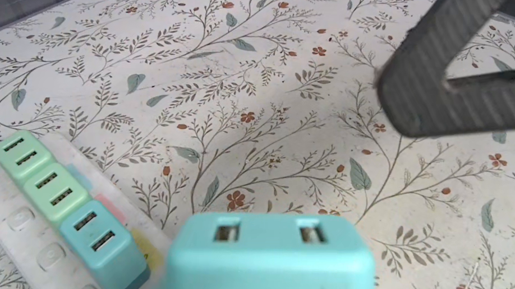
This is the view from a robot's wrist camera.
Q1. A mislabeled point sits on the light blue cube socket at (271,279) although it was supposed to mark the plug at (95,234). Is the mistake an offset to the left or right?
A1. right

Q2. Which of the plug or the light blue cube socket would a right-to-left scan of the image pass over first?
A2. the light blue cube socket

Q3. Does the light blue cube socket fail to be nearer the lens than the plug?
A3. no

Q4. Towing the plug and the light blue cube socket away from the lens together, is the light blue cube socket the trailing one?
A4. yes

